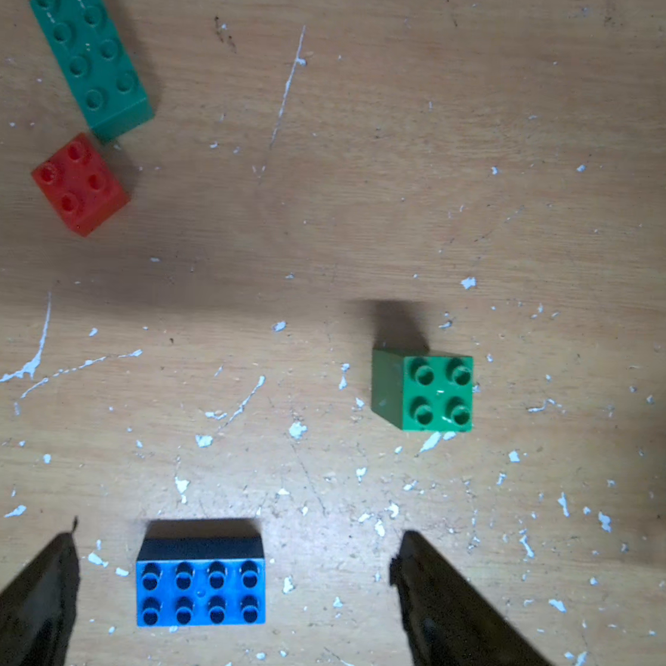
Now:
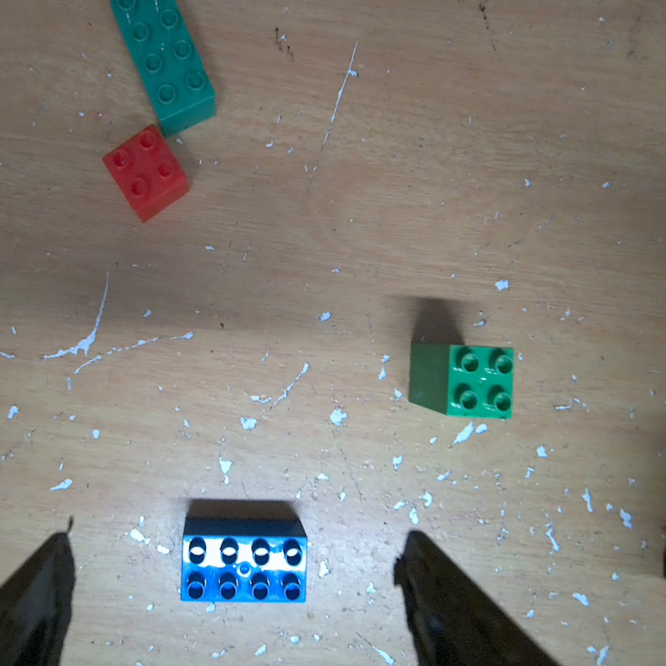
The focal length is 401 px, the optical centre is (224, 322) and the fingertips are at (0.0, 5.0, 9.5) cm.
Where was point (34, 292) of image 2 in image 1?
out of view
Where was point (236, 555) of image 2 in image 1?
[190, 579]
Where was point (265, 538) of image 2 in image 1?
[222, 560]
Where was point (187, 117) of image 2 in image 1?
[120, 123]
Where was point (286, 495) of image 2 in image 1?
[246, 512]
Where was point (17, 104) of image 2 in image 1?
out of view
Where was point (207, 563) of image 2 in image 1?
[162, 588]
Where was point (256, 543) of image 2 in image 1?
[212, 566]
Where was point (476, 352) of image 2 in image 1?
[431, 364]
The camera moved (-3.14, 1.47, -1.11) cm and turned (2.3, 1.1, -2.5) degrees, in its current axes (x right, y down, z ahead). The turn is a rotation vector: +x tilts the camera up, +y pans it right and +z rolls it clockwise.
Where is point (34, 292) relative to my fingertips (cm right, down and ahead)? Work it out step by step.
In image 1: out of view, so can't triangulate
Depth ≈ 21.9 cm
Right of the camera = (x - centre x) * depth / focal length = (34 - 224) * 21.9 / 401 = -10.4 cm
Down from the camera = (y - centre y) * depth / focal length = (292 - 322) * 21.9 / 401 = -1.6 cm
Offset = (right, down, depth) - fingertips = (-10.4, -1.6, 21.9) - (0.0, 5.0, 9.5) = (-10.4, -6.6, 12.4) cm
Between the fingers? no
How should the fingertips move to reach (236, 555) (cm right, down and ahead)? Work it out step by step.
In image 1: (190, 579)
Lens distortion: small
Corrected for the turn = (190, 579) rotated by (-2.3, -1.1, 2.5) degrees = (169, 601)
Disparity in x = 169 - 236 = -67 px
Pixels from centre = 169 - 224 = -55 px
Depth = (focal length * move right - pixels from centre * move ahead) / disparity = (401 * (-3.14) - (-55) * (-1.11)) / (-67) = (-1259.14 - 61.05) / (-67) = -1320.19 / (-67) = 19.7 cm
Right of the camera ≈ 0.6 cm
Down from the camera ≈ 10.7 cm
Offset = (right, down, depth) - fingertips = (0.6, 10.7, 19.7) - (0.0, 5.0, 9.5) = (0.6, 5.7, 10.2) cm
Between the fingers? no
